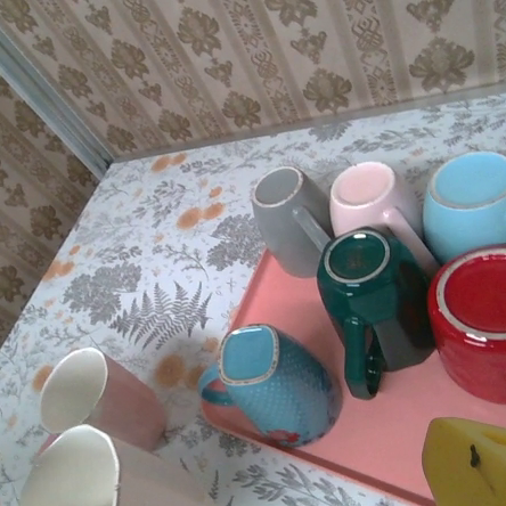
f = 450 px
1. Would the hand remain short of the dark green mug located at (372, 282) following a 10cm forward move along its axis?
Yes.
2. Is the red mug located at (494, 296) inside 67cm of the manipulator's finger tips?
Yes.
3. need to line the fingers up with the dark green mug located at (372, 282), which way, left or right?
Right.
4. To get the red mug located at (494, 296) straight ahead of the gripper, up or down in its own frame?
Down.
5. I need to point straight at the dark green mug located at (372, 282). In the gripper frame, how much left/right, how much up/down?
Right: 12.1cm, down: 6.4cm.
